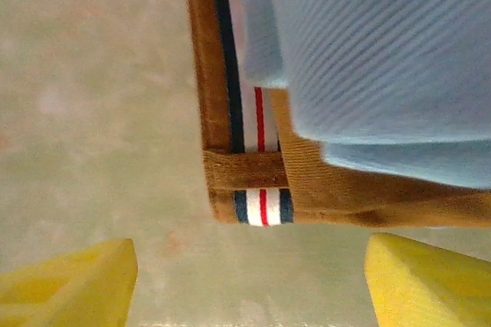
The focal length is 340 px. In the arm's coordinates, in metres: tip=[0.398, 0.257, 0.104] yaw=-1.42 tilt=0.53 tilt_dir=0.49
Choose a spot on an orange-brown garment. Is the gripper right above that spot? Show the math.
Orange-brown garment: pixel (330, 193)
Spot straight below the gripper: (261, 234)
Offset right in the picture ≈ 0.021 m
Offset up in the picture ≈ 0.015 m
Picture right, in the arm's axes = (cos(yaw), sin(yaw)) = (cos(-1.42), sin(-1.42)) = (0.150, -0.989)
Picture up, in the arm's axes = (-sin(yaw), cos(yaw)) = (0.989, 0.150)
Move = offset right * picture right + offset up * picture up = 0.021 * (0.150, -0.989) + 0.015 * (0.989, 0.150) = (0.018, -0.019) m
New position = tip + move = (0.398, 0.257) + (0.018, -0.019) = (0.416, 0.238) m
Distance to move = sqrt(0.018^2 + (-0.019)^2) = 0.026 m
Lined up (within 0.02 m)? 0.026 >= 0.02, so no
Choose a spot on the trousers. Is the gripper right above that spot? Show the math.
Trousers: pixel (384, 22)
Spot straight below the gripper: (261, 234)
Offset right in the picture ≈ 0.030 m
Offset up in the picture ≈ 0.049 m
Picture right, in the arm's axes = (cos(yaw), sin(yaw)) = (cos(-1.42), sin(-1.42)) = (0.150, -0.989)
Picture up, in the arm's axes = (-sin(yaw), cos(yaw)) = (0.989, 0.150)
Move = offset right * picture right + offset up * picture up = 0.030 * (0.150, -0.989) + 0.049 * (0.989, 0.150) = (0.053, -0.022) m
New position = tip + move = (0.398, 0.257) + (0.053, -0.022) = (0.451, 0.235) m
Distance to move = sqrt(0.053^2 + (-0.022)^2) = 0.057 m
Lined up (within 0.02 m)? 0.057 >= 0.02, so no
